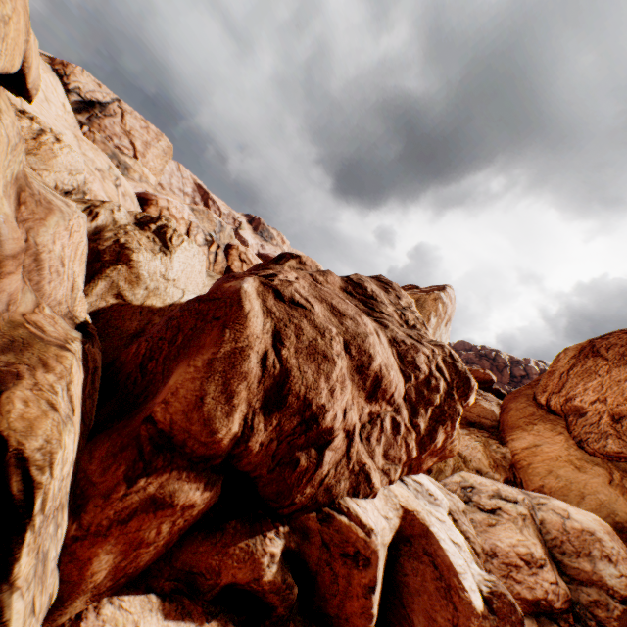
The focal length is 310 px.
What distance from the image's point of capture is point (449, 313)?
34.6m

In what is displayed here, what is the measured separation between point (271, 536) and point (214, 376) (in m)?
5.23

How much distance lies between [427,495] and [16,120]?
19415 mm

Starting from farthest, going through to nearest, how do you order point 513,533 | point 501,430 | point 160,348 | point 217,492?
point 501,430
point 513,533
point 160,348
point 217,492

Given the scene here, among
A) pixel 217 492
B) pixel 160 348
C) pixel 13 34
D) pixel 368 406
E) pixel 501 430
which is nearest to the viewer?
pixel 13 34

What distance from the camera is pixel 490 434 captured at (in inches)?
1260

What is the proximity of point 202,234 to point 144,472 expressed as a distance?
4120 cm

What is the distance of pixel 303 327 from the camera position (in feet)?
39.3

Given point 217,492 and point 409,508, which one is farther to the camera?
point 409,508

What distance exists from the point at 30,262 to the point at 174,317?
4.50 m

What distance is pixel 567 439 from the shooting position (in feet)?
83.2

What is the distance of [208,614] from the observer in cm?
827

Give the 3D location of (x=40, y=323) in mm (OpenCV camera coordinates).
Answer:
(-7438, 280, 8547)

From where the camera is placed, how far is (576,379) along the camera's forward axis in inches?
998

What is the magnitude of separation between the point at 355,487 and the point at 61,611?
27.6ft

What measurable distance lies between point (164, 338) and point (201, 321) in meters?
1.83

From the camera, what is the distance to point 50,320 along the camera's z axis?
913cm

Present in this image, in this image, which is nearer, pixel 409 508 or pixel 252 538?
pixel 252 538

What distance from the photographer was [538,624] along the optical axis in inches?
660

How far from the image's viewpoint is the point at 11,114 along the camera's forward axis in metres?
8.46

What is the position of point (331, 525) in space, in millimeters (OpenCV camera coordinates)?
(576, 6739, 9961)

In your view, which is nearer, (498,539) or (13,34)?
(13,34)

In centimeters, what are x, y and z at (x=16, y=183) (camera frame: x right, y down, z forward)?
(-899, -392, 948)
